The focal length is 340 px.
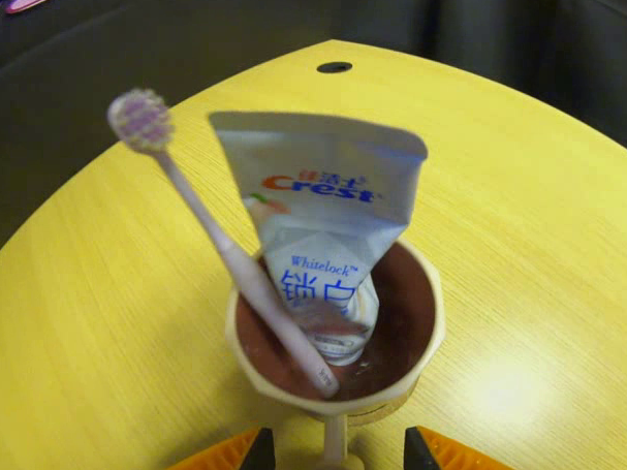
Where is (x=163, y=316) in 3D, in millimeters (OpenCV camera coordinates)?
(-113, 64, 221)

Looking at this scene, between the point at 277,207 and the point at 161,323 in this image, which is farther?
the point at 161,323

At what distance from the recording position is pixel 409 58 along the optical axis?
44.2 centimetres

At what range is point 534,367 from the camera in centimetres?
15.8

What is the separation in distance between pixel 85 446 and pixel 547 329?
35.2 cm

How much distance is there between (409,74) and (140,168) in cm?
36.7

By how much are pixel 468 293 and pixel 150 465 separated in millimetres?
252

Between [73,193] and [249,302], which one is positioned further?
[73,193]

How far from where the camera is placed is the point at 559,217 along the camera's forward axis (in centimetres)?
22.5

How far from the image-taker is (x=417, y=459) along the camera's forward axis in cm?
9.8

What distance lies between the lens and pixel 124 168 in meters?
0.350

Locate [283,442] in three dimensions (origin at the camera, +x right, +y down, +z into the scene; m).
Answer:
(-0.020, 0.135, 0.156)

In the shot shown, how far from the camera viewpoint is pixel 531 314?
0.179m

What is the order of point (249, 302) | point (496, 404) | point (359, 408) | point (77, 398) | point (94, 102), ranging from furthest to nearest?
1. point (94, 102)
2. point (77, 398)
3. point (496, 404)
4. point (249, 302)
5. point (359, 408)

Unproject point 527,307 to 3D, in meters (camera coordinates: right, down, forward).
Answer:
(0.143, 0.050, 0.183)

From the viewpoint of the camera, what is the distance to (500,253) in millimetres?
211

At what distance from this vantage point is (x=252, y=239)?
250 mm

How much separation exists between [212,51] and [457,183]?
0.395 metres

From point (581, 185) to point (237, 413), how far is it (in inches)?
14.59

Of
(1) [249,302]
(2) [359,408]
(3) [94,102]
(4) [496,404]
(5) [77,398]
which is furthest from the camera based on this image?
(3) [94,102]

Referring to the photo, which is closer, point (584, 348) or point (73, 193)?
point (584, 348)

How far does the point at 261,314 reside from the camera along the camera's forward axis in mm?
112

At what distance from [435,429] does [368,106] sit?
0.352 m
